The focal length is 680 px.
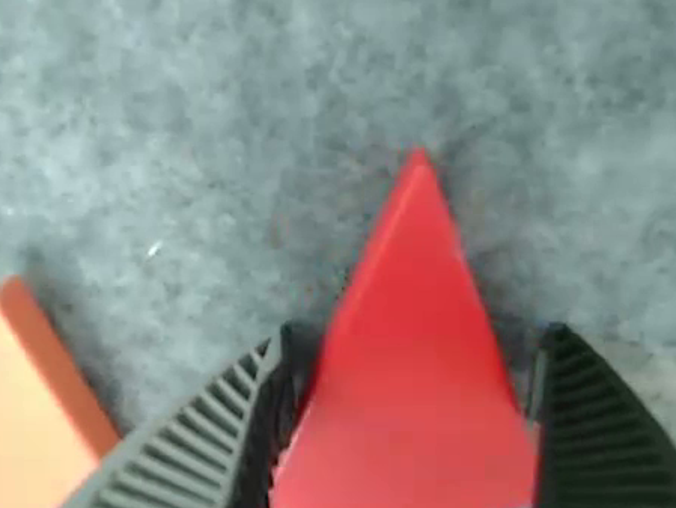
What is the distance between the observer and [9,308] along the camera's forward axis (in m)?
0.104

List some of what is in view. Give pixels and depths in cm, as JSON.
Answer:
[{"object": "red triangle", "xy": [402, 459], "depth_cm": 11.9}]

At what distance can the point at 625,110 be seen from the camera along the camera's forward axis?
101 millimetres

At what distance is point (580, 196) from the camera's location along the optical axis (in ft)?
0.350

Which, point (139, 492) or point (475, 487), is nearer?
point (139, 492)

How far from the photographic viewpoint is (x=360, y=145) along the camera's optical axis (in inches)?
4.04

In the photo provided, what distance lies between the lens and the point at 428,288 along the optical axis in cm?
10.6

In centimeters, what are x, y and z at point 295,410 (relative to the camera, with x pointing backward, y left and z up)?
(-11.9, 0.7, -2.7)

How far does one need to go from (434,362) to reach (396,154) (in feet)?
0.114

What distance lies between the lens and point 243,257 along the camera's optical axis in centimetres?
11.0

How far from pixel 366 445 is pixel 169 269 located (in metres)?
0.045

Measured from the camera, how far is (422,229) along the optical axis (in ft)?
0.337

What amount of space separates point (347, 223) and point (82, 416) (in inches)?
2.11

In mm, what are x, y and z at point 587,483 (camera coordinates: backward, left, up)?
(-85, -32, -29)

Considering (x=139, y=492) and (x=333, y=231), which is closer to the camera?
(x=139, y=492)

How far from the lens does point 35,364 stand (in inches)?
4.17
